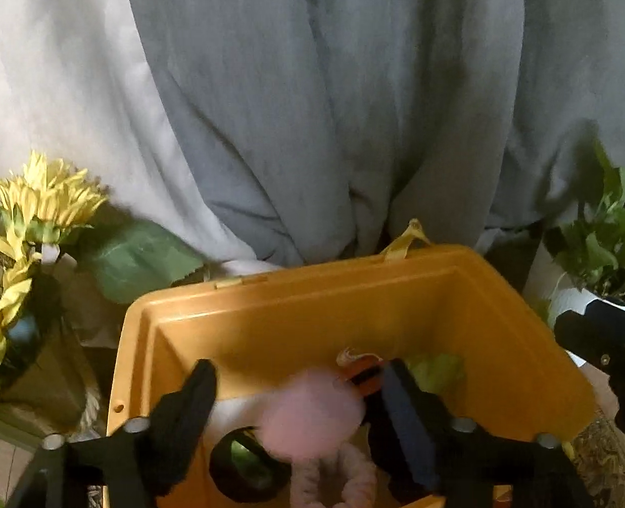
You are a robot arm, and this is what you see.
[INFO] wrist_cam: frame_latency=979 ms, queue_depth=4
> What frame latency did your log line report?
The log line reported a frame latency of 979 ms.
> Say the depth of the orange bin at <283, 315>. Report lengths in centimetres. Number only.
23.0
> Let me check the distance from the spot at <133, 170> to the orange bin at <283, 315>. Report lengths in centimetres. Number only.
17.7
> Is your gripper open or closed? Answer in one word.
Open
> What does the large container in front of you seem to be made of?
It seems to be made of plastic.
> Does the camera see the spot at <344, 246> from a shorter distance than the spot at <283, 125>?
No
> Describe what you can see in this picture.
An orange bin holding a blurry pink item and several other objects sits below black gripper fingers, with grey and white fabric behind it, yellow flowers on the left and a leafy green plant on the right.
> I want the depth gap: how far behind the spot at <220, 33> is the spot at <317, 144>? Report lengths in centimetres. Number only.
6.4
